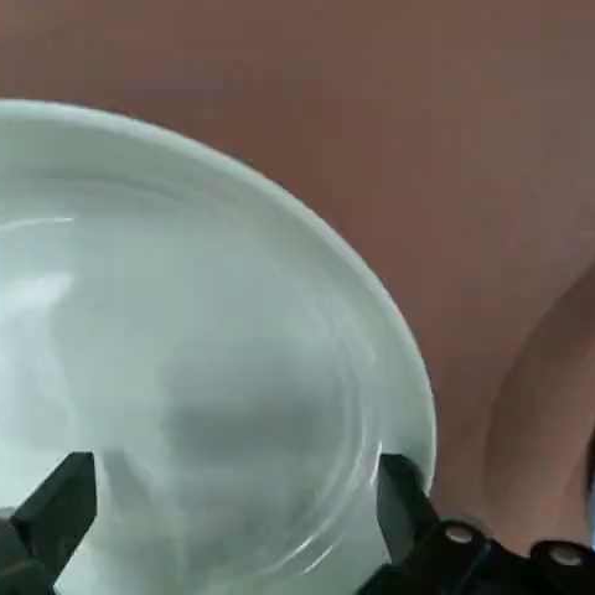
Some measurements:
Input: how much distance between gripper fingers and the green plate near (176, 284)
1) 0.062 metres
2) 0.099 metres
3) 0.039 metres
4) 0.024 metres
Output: 1
